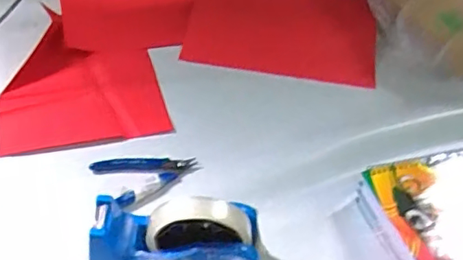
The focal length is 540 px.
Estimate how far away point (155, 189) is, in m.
0.61
